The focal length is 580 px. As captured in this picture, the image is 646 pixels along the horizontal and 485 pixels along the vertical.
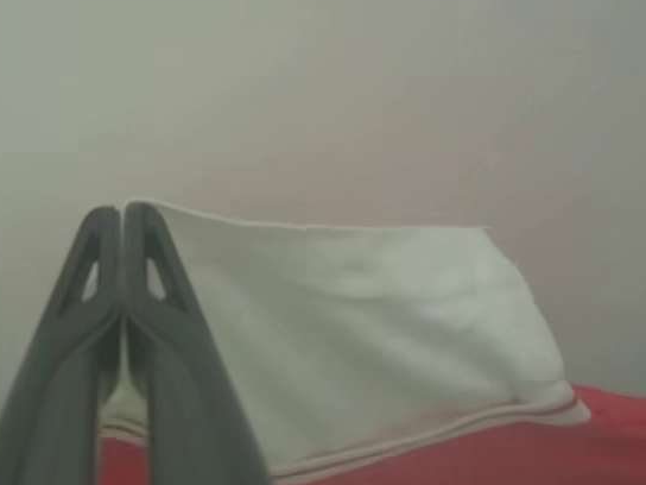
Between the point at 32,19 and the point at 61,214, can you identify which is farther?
the point at 61,214

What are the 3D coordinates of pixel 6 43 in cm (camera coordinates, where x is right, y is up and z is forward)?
(-14.4, 9.2, 23.7)

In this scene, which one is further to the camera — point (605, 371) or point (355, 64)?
point (605, 371)

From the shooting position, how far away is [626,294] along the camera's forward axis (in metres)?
0.443

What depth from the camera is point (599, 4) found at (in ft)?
1.061

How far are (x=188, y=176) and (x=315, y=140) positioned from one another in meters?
0.069

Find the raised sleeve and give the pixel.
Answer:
(368, 331)

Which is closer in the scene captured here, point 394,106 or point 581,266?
point 394,106

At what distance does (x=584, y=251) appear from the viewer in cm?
41.1

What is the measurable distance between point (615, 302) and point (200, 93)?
1.027ft

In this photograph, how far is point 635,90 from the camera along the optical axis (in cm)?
35.8

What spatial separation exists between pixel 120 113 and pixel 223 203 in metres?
0.077

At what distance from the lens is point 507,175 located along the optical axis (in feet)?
1.188

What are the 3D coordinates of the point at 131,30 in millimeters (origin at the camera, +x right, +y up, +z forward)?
(-87, 99, 253)

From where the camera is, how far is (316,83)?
29.7 centimetres

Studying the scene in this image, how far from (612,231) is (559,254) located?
3.3 centimetres

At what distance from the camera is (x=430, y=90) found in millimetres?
319

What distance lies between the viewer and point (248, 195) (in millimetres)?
319
